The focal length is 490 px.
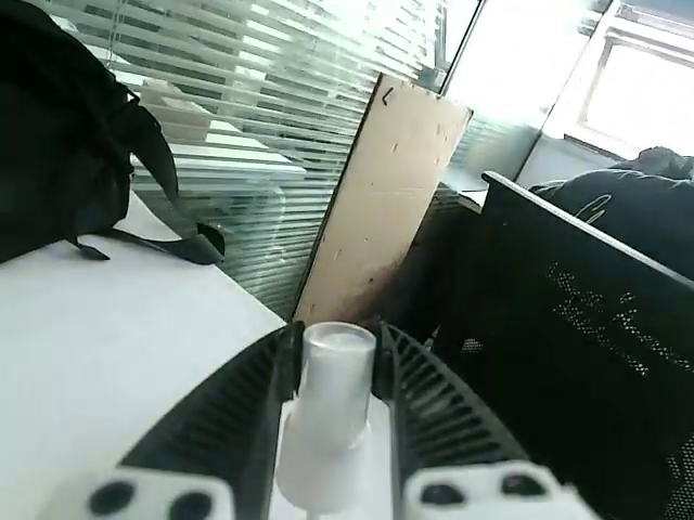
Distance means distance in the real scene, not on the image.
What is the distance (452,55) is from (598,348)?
0.937 m

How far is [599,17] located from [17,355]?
205.8cm

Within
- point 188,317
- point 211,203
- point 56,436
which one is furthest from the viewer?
point 211,203

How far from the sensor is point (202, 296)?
0.496m

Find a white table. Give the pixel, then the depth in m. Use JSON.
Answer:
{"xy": [76, 326], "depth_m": 0.396}

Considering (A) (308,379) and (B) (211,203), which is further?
(B) (211,203)

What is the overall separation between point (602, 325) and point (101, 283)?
0.490m

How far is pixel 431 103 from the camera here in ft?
3.686

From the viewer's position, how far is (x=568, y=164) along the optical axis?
74.83 inches

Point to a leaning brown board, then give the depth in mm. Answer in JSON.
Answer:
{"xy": [380, 195], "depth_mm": 1179}

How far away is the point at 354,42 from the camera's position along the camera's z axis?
94.7 cm

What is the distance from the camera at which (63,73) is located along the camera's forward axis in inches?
17.60

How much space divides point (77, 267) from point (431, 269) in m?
1.363

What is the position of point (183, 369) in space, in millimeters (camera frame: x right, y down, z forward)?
(-141, 89, 397)

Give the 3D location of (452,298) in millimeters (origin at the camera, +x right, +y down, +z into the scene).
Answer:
(115, 46, 590)

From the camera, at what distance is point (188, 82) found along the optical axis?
2.416ft

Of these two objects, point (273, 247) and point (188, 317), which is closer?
point (188, 317)

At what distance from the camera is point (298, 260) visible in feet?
3.701

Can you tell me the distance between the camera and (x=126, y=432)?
12.80 inches

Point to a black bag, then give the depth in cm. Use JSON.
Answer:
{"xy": [65, 130], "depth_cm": 46.4}
